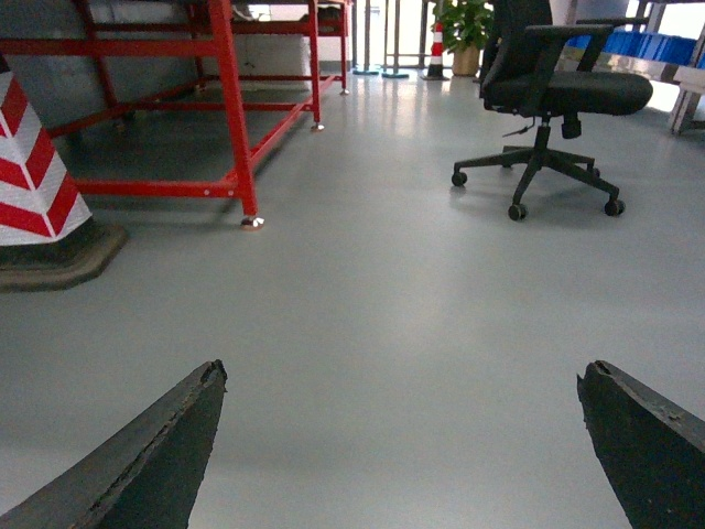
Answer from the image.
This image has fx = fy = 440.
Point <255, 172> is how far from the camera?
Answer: Approximately 198 centimetres.
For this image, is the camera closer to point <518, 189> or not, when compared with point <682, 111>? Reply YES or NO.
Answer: YES.
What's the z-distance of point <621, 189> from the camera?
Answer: Approximately 183 centimetres.
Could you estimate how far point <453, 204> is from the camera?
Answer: Approximately 167 centimetres.
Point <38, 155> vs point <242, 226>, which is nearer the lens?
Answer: Point <38, 155>.
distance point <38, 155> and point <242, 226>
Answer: Approximately 59 centimetres.
